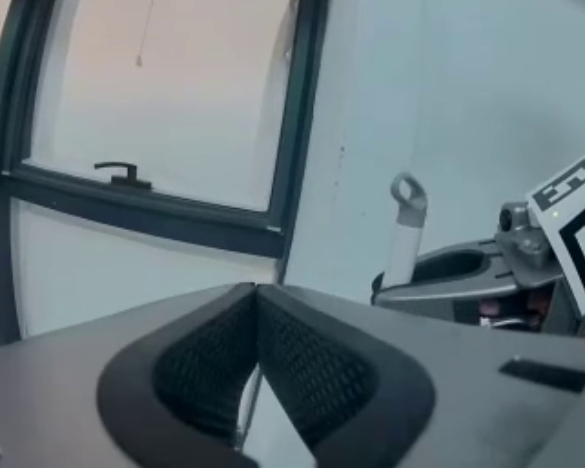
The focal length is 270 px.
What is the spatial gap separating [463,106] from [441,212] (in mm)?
183

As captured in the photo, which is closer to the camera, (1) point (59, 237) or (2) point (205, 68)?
(2) point (205, 68)

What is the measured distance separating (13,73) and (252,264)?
0.911m

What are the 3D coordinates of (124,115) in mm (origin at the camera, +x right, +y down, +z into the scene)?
(-458, -303, 616)

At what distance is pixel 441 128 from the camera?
40.9 cm

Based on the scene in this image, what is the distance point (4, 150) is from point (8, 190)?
0.127 metres

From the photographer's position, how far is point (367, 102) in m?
0.343

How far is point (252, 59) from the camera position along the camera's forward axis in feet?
1.996

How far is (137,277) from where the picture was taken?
2.456 ft

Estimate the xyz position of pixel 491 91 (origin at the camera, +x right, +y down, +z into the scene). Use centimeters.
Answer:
(36.6, -22.6, 40.1)

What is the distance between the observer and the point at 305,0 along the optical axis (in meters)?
0.528

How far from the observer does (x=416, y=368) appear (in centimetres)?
6.2

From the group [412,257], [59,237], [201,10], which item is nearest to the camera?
[412,257]

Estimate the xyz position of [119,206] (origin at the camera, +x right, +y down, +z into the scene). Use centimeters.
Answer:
(-44.8, -5.1, 64.0)

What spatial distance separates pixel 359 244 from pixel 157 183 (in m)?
0.558

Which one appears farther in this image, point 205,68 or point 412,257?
point 205,68

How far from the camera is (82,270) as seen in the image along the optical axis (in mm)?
731

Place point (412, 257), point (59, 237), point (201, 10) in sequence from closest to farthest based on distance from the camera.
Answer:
point (412, 257), point (201, 10), point (59, 237)

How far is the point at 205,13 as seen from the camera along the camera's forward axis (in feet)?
1.802

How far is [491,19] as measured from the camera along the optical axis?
36.1 cm

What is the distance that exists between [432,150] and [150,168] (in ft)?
2.187

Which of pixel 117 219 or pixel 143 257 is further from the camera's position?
pixel 143 257

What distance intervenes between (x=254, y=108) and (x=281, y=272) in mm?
427
